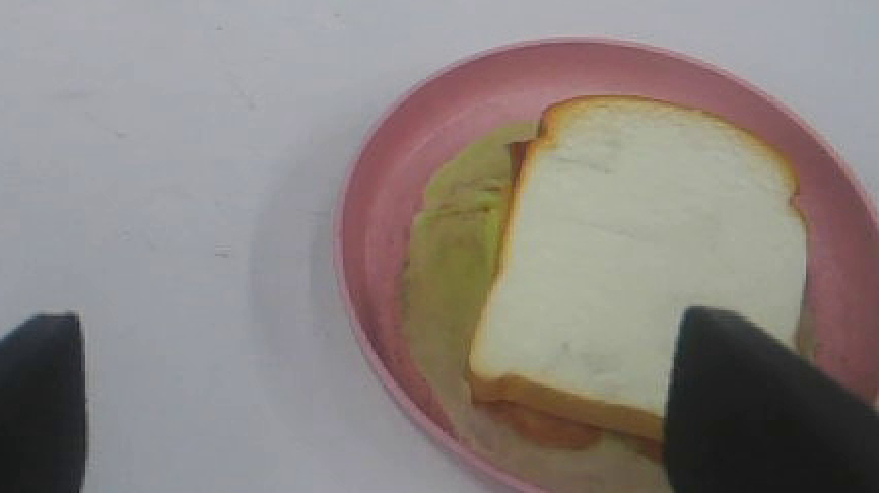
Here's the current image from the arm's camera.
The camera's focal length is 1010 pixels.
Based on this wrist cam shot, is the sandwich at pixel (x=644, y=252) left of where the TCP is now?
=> Nope
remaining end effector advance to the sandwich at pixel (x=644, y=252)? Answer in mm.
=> 215 mm more.
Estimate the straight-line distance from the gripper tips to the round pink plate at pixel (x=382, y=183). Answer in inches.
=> The round pink plate at pixel (x=382, y=183) is 11.7 in away.
